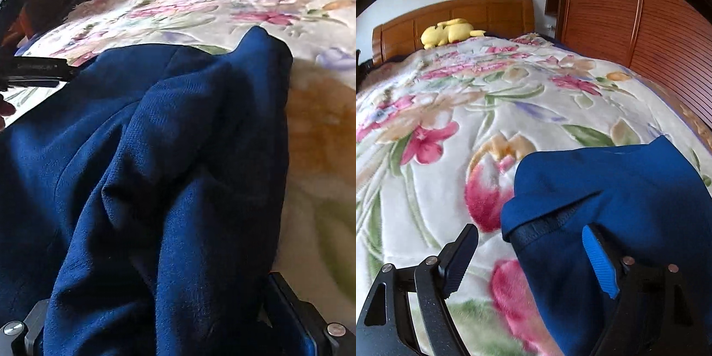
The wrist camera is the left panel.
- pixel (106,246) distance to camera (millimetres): 86
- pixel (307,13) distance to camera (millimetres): 441
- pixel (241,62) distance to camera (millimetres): 206
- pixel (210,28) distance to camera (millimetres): 437
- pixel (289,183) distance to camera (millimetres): 156
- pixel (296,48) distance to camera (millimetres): 316
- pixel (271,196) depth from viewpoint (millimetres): 125
